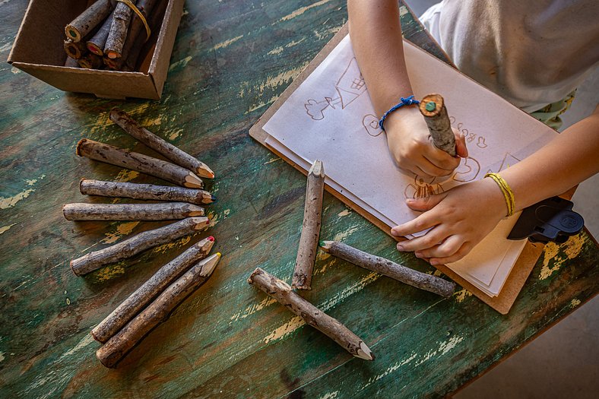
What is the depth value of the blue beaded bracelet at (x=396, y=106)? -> About 19.3 in.
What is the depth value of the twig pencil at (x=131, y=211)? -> About 19.1 in.
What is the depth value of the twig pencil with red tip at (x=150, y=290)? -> About 18.2 in.
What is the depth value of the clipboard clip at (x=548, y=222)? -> About 18.7 in.
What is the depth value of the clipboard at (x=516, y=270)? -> About 18.7 in.
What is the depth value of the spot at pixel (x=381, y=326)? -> About 18.1 in.
